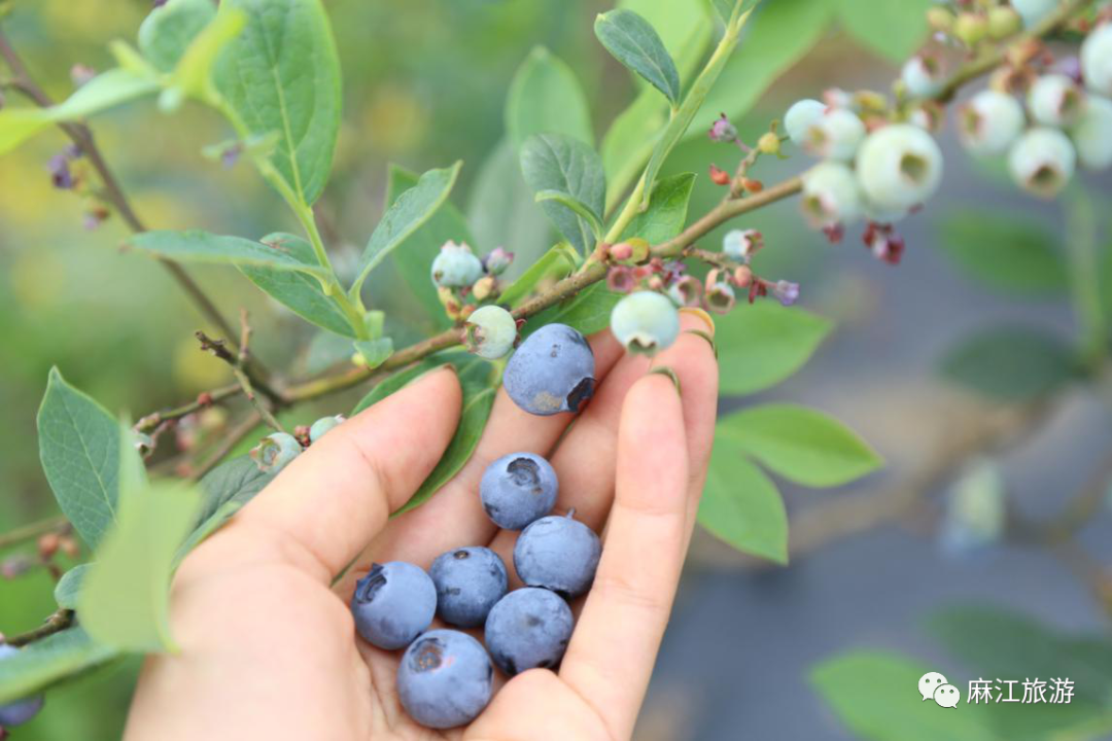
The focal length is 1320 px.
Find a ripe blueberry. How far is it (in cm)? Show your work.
Pixel: (445, 679)
Edge pixels: (424, 726), (463, 633)
Apparent size = sqrt((463 - 424)^2 + (726 - 633)^2) = 101 px
Actual size: about 1.8 cm
Distance = focal length * actual size / apparent size = 1320 * 1.8 / 101 = 23.5 cm
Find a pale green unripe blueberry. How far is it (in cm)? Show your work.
Pixel: (899, 167)
Edge pixels: (873, 204), (925, 131)
Apparent size = sqrt((925 - 873)^2 + (204 - 131)^2) = 90 px
Actual size: about 1.2 cm
Distance = focal length * actual size / apparent size = 1320 * 1.2 / 90 = 17.6 cm
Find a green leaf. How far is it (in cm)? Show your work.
Pixel: (222, 249)
Edge pixels: (129, 238), (324, 271)
Apparent size = sqrt((324 - 129)^2 + (271 - 238)^2) = 198 px
Actual size: about 2.9 cm
Distance = focal length * actual size / apparent size = 1320 * 2.9 / 198 = 19.3 cm
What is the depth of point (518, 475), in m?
0.249
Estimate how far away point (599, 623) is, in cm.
24.1
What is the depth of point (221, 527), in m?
0.227
